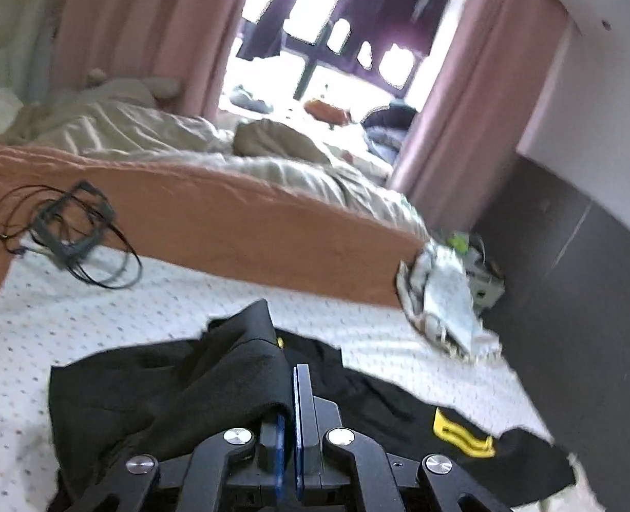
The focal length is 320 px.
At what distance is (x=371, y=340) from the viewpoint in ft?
2.007

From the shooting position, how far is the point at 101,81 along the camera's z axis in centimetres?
86.3

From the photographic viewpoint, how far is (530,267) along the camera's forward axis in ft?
4.661

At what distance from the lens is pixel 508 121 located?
1366 mm

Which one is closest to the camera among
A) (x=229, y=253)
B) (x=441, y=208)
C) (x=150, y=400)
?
(x=150, y=400)

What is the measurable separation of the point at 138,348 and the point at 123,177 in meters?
0.346

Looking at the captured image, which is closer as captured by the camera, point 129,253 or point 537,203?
point 129,253

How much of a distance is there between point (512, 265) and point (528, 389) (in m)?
0.671

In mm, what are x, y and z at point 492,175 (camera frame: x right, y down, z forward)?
(1014, -476, 1557)

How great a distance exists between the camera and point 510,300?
1.496 metres

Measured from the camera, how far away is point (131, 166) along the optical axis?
542 mm

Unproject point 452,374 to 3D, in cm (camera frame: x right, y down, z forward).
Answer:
(31.2, 25.3, 61.9)

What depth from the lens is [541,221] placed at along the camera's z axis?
139.0 cm

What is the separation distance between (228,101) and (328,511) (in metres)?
1.562

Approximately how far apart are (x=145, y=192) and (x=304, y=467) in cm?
59.6

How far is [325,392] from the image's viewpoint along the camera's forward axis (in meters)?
0.438

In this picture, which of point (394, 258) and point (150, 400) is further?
point (394, 258)

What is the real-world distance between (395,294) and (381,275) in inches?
2.42

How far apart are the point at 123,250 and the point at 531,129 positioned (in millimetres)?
2037

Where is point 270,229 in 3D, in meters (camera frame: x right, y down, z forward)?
(-0.091, -0.055, 0.649)

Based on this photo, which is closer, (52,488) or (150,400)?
(52,488)

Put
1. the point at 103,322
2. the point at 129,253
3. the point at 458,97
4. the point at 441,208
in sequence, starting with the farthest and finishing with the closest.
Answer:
the point at 441,208
the point at 458,97
the point at 129,253
the point at 103,322

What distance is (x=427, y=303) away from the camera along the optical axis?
722 millimetres
